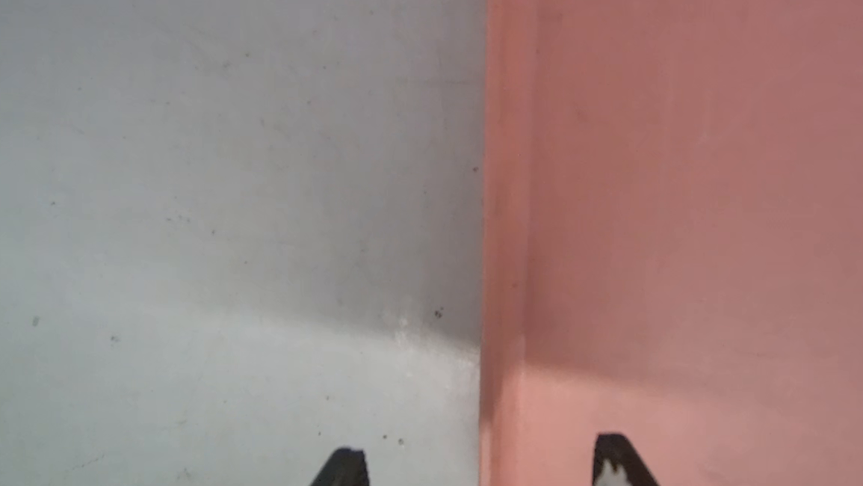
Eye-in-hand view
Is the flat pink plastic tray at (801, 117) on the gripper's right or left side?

right

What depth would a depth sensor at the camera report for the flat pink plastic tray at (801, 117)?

0.102m

